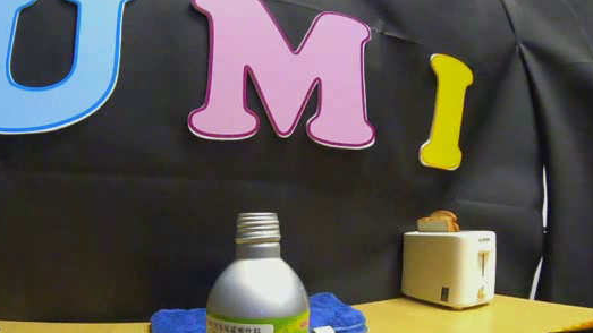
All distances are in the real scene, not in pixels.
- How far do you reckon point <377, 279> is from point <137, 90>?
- 54.7cm
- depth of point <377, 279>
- 63.9cm
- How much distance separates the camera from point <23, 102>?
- 40.8cm
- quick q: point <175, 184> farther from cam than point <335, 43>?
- nope
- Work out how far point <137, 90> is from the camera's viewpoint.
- 48.3cm
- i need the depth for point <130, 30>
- 49.2cm
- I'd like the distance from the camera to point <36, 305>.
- 39.1cm
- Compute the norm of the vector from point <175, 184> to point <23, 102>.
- 27.0cm
